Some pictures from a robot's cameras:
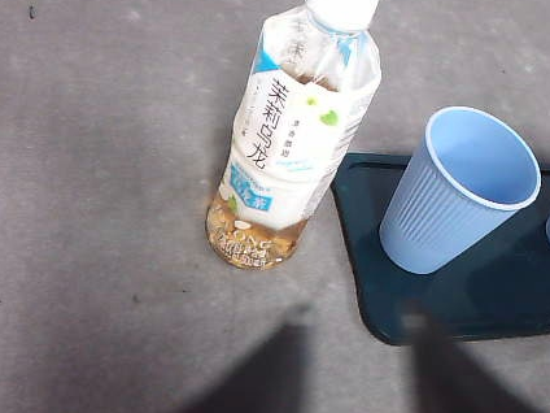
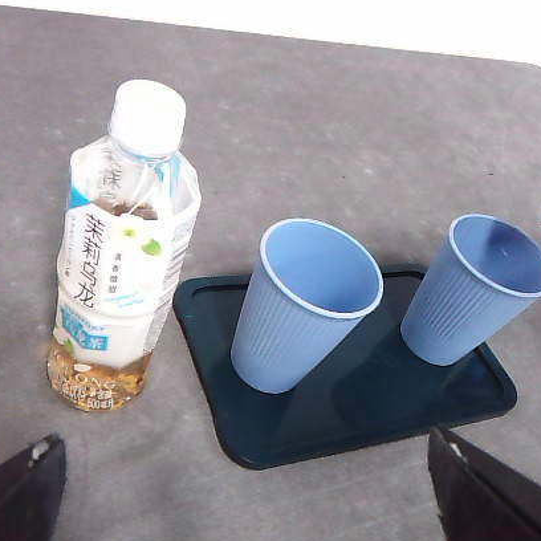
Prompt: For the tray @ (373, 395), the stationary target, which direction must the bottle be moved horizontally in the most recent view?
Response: Right

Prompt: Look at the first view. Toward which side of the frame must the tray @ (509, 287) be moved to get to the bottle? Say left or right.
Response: Left

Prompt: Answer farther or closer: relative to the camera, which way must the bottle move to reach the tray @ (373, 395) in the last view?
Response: Farther

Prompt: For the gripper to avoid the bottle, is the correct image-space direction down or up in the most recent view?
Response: Down

